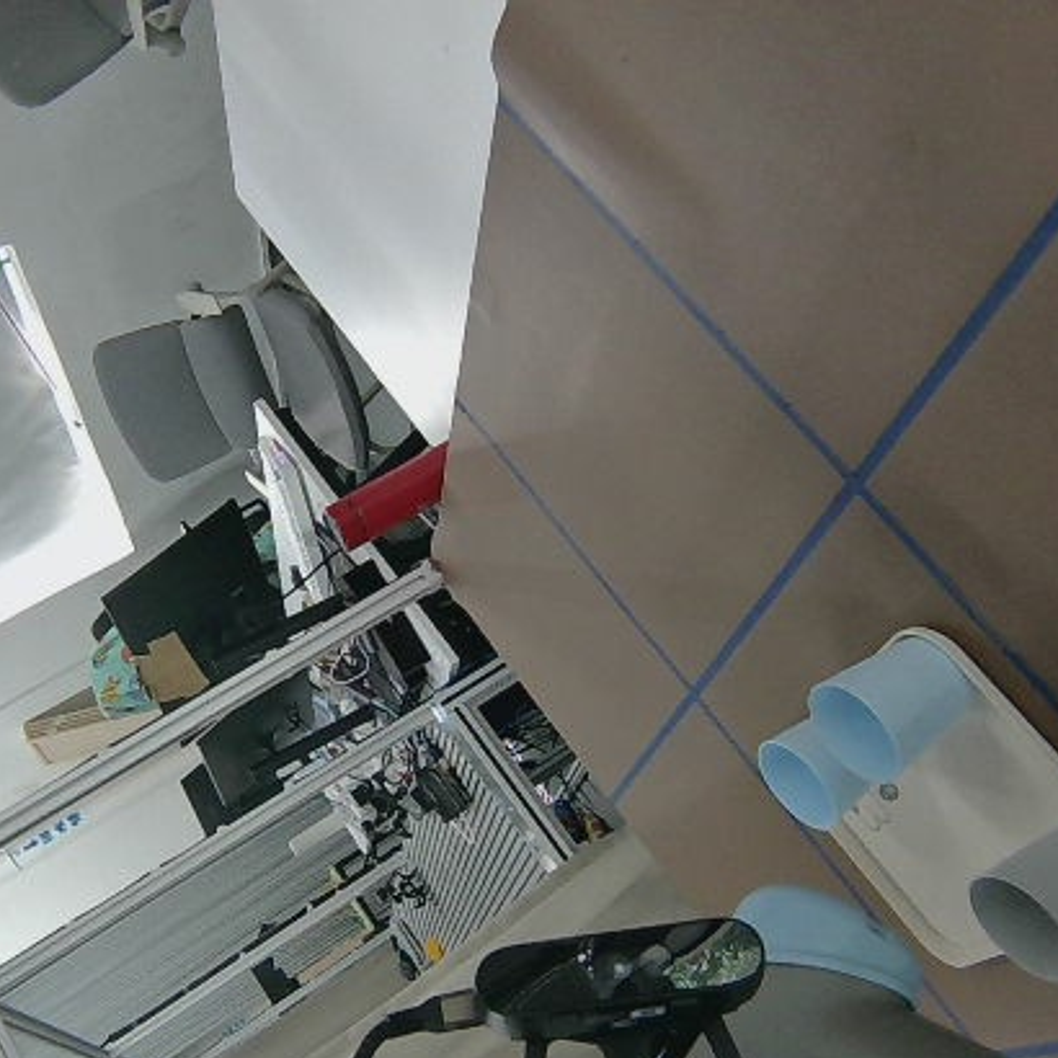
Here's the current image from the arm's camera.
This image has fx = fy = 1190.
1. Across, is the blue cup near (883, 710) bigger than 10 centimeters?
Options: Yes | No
No
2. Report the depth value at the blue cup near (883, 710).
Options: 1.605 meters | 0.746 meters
0.746 meters
